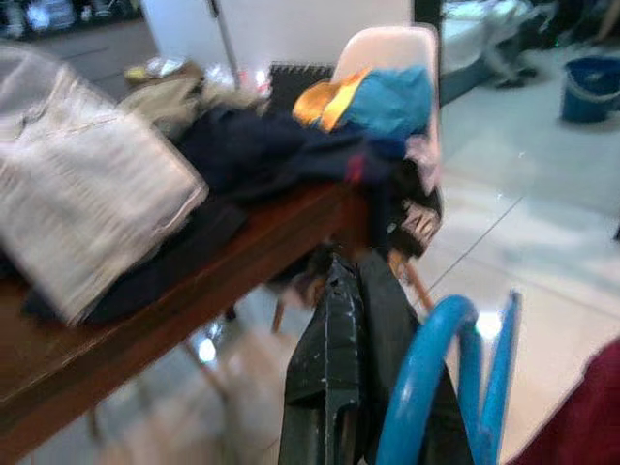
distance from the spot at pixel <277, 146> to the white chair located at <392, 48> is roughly 53.7 cm
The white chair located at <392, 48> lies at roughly 80.4 cm from the camera.
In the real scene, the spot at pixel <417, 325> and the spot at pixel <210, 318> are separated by 33.7 cm, point to point.
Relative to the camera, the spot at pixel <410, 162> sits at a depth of 68.0 cm.
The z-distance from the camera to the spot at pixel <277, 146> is 40.1 cm.
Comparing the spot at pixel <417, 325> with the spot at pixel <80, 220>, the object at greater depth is the spot at pixel <80, 220>.
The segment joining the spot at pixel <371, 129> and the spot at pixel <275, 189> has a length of 33.5 cm.
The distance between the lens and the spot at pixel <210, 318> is 37.7 cm.
